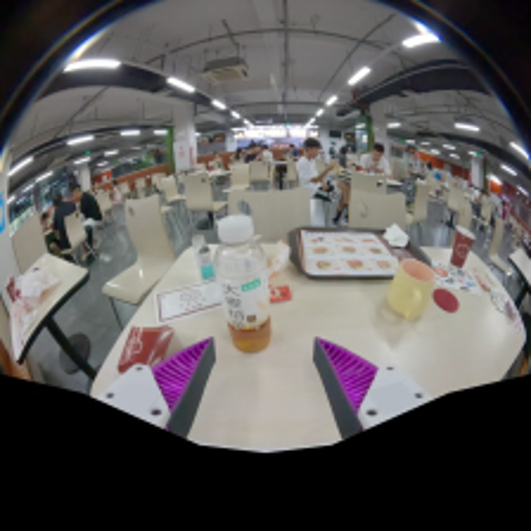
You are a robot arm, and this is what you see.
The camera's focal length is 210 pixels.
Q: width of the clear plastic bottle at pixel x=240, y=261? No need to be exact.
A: The true width of the clear plastic bottle at pixel x=240, y=261 is 6 centimeters.
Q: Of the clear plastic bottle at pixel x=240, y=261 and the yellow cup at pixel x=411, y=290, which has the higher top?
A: Of the clear plastic bottle at pixel x=240, y=261 and the yellow cup at pixel x=411, y=290, the clear plastic bottle is taller.
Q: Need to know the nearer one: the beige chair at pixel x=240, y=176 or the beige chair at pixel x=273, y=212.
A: Looking at the beige chair at pixel x=240, y=176 and the beige chair at pixel x=273, y=212, the camera sits closer to the beige chair at pixel x=273, y=212.
